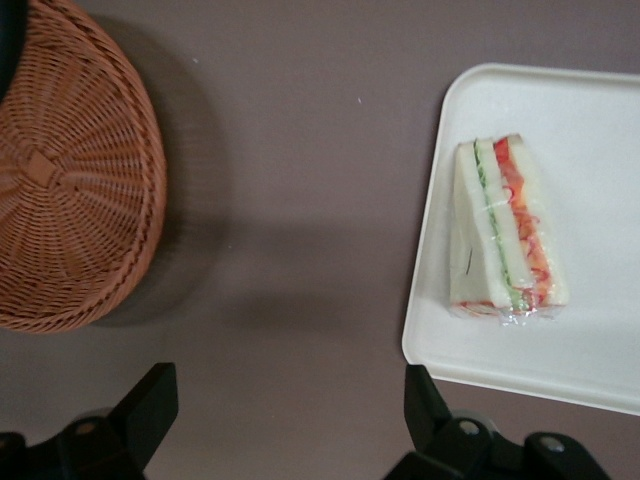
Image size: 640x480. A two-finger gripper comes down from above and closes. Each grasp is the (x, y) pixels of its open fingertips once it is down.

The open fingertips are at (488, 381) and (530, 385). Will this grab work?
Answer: No

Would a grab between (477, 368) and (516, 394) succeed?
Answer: No

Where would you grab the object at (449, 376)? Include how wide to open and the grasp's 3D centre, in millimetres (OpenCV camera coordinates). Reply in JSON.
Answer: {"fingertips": [[495, 395], [502, 368]], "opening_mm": 28, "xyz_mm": [159, 124, 348]}

